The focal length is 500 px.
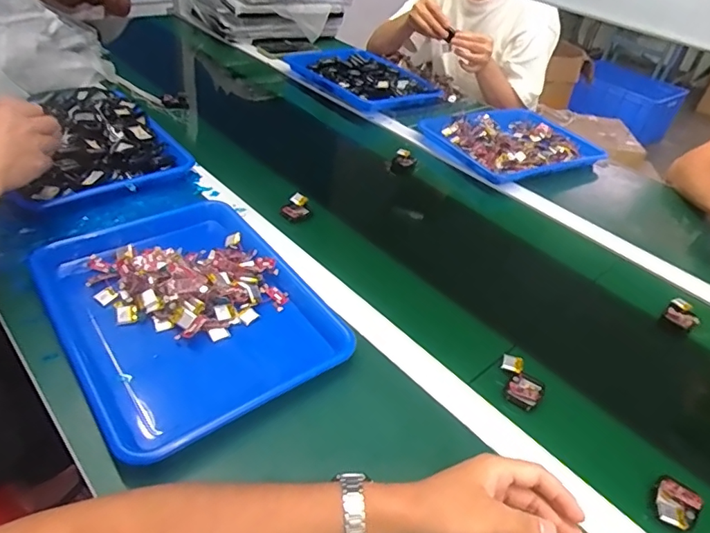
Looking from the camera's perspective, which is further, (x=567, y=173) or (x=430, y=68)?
(x=430, y=68)

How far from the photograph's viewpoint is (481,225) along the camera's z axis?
1.328 m

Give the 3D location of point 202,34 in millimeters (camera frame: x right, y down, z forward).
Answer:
(-418, -635, 1382)

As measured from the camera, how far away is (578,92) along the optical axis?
99.91 inches

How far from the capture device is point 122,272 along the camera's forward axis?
0.569 metres

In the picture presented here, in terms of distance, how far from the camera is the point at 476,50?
1062 mm

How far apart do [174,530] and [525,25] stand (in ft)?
3.922

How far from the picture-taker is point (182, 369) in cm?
52.8

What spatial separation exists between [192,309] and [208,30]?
0.991 m

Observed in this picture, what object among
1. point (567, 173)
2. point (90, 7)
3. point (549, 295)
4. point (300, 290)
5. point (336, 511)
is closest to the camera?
point (336, 511)

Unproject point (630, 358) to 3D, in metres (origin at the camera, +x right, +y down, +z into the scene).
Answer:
(0.618, 0.207, 1.131)

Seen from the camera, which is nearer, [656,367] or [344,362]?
[344,362]

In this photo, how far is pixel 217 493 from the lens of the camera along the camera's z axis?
0.361 m

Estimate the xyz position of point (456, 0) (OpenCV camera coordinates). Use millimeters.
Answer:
(248, -652, 1235)

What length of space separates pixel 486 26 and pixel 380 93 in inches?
14.95

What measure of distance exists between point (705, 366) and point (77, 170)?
119.3cm

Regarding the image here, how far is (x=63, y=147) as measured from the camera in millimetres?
722

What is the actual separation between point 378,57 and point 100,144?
0.696m

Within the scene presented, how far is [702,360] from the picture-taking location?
3.365 ft

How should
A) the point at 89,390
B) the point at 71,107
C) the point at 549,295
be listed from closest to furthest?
the point at 89,390
the point at 71,107
the point at 549,295

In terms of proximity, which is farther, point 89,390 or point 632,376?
point 632,376

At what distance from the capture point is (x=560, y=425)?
522 mm

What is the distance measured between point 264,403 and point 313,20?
3.937 ft
